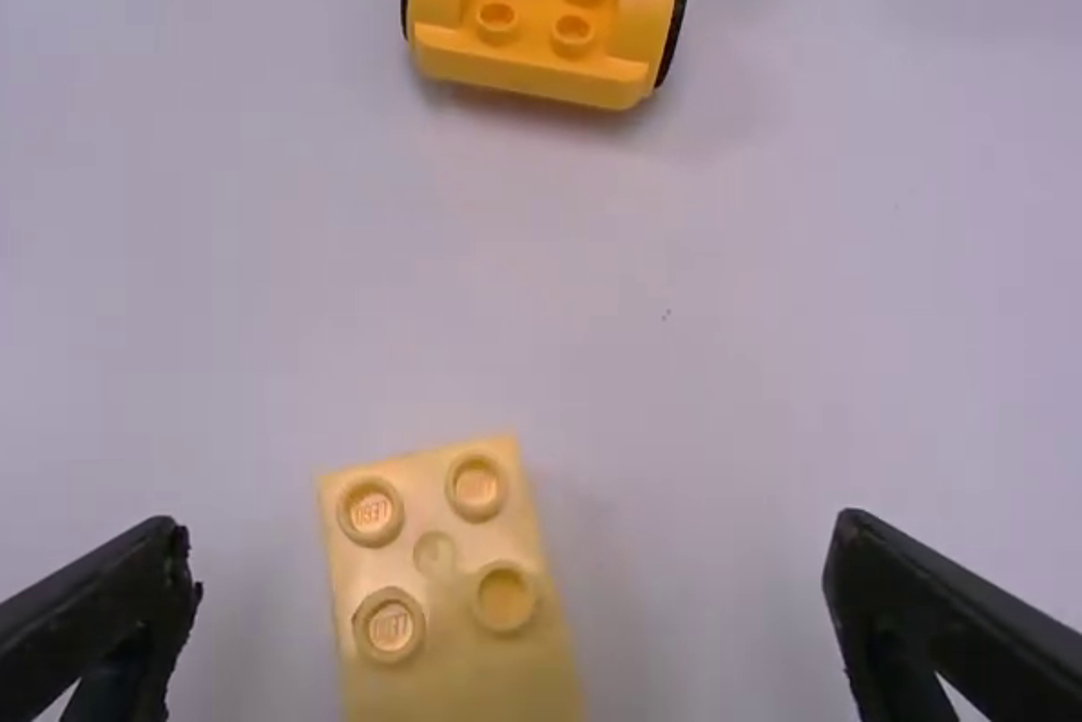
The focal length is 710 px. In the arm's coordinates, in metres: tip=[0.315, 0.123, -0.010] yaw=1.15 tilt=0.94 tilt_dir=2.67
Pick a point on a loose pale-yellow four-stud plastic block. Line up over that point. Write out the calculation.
Loose pale-yellow four-stud plastic block: pixel (448, 597)
Where the gripper would land: (506, 564)
Offset right in the image ≈ -0.008 m
Offset up in the image ≈ -0.005 m
Image right, in the arm's axes = (cos(yaw), sin(yaw)) = (cos(1.15), sin(1.15)) = (0.408, 0.913)
Image up, in the arm's axes = (-sin(yaw), cos(yaw)) = (-0.913, 0.408)
Move = offset right × image right + offset up × image up = -0.008 × (0.408, 0.913) + (-0.005) × (-0.913, 0.408) = (0.001, -0.009) m
Goal = tip + move = (0.315, 0.123) + (0.001, -0.009) = (0.316, 0.114) m
Length of the move = √(0.001² + (-0.009)²) = 0.009 m
Already lined up (within 0.02 m)? 0.009 < 0.02, so yes
